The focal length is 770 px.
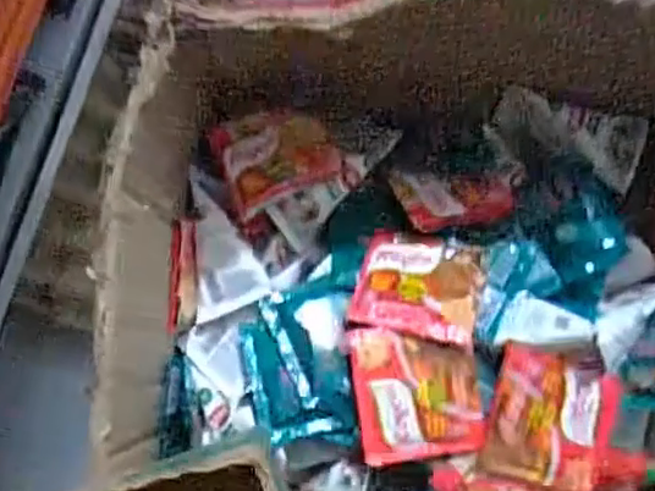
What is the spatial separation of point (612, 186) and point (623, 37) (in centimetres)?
10.2

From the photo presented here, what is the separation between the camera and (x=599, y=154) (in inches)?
21.63

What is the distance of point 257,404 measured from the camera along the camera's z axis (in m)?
0.491

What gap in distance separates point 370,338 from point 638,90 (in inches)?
9.76

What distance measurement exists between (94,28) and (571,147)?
0.377m

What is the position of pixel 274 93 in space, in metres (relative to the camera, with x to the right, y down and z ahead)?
(-0.036, -0.102, 0.514)

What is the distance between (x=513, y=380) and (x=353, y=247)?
0.444 feet

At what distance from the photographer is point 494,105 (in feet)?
1.795

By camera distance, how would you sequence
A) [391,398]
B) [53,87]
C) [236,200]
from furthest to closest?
[53,87]
[236,200]
[391,398]

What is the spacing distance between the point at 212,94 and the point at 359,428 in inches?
9.31

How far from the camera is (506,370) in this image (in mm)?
482

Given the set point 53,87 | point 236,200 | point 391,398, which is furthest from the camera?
point 53,87

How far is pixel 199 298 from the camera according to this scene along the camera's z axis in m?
0.518

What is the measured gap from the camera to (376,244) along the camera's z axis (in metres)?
0.520

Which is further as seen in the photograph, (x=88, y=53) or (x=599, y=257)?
(x=88, y=53)

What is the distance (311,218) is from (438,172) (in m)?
0.095

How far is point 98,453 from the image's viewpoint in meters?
0.365

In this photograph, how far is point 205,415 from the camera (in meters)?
0.511

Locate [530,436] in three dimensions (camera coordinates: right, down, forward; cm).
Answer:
(12.5, 11.8, 48.2)

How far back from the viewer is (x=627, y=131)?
552 millimetres

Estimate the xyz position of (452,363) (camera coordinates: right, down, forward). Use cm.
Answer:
(7.8, 7.3, 48.2)

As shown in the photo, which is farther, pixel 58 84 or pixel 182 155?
pixel 58 84

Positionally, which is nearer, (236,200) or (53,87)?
(236,200)
